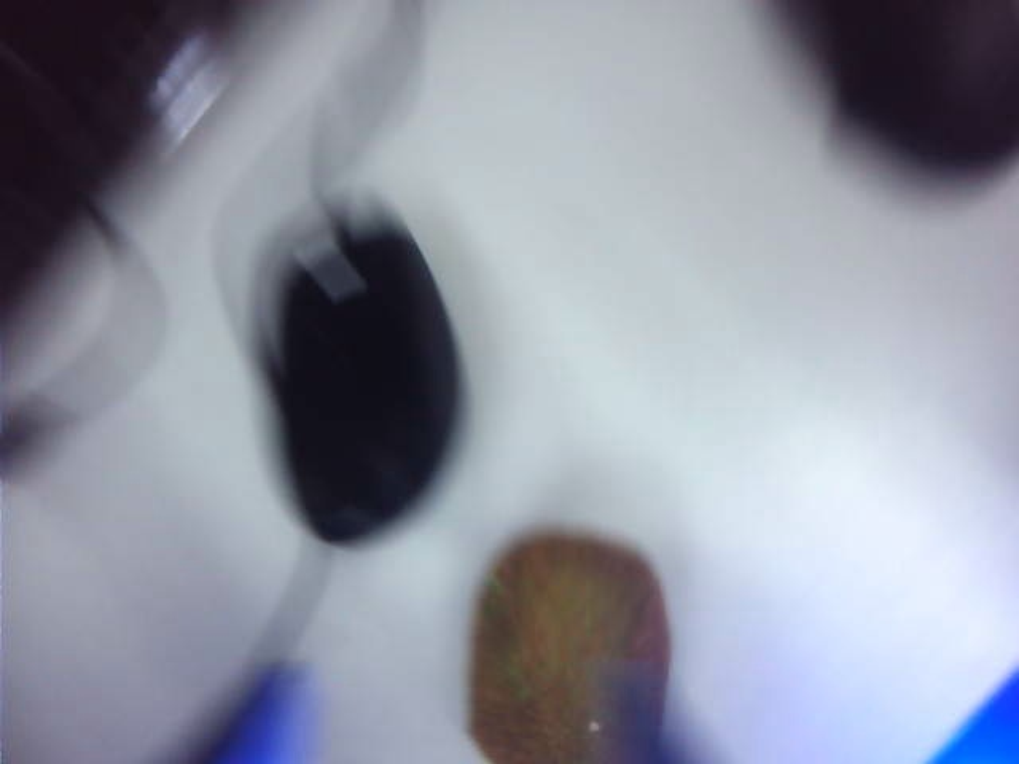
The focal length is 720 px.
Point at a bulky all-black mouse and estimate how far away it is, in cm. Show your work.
Location: (362, 366)
Opposite edges: (273, 388), (456, 360)
Size in the image = sqrt((456 - 273)^2 + (388 - 360)^2) = 185 px
Physical size ≈ 5.8 cm
Depth = focal length * physical size / size in the image = 720 * 5.8 / 185 = 22.6 cm
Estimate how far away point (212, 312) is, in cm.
26.9
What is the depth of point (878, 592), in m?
0.226
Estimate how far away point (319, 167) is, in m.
0.272
